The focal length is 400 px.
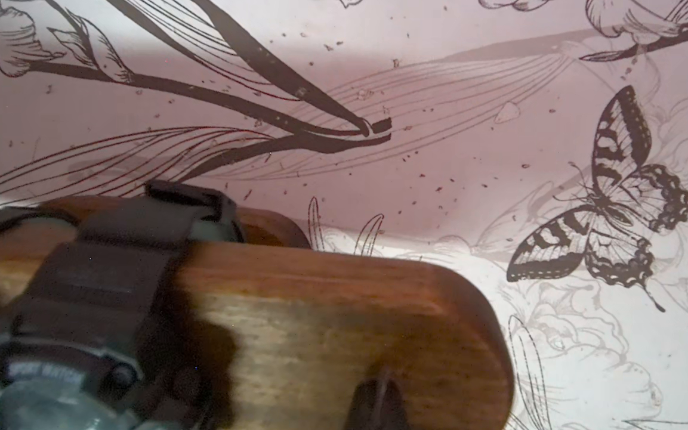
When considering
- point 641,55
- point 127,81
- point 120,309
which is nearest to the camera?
point 120,309

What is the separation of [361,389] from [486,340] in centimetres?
3.0

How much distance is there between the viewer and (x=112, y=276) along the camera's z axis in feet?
0.314

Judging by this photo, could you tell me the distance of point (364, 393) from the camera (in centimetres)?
9.3

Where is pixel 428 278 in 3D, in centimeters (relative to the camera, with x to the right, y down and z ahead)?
(2.0, 1.3, 9.4)

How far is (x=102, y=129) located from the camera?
19.4 cm

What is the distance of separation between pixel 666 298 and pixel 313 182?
0.521 ft

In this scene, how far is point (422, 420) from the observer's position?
0.323 ft

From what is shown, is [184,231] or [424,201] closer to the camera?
[184,231]

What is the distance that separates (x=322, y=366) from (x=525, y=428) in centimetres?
12.9

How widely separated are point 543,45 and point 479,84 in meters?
0.031

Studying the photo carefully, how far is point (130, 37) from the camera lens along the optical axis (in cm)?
18.8

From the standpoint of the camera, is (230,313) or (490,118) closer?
(230,313)

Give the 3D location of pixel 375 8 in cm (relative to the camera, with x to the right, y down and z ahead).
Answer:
(1.4, -8.5, 17.1)

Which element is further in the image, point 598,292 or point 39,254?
point 598,292

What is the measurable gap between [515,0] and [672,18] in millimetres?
66

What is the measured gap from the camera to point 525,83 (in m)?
0.165

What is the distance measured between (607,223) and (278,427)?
5.85 inches

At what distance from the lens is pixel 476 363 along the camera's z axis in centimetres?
9.1

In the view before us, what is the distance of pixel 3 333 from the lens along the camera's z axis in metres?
0.092

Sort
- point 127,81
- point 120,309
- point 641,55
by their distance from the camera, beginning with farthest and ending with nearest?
point 127,81
point 641,55
point 120,309

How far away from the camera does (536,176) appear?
0.550ft

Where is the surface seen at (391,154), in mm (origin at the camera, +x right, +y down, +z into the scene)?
(22, -25, 176)
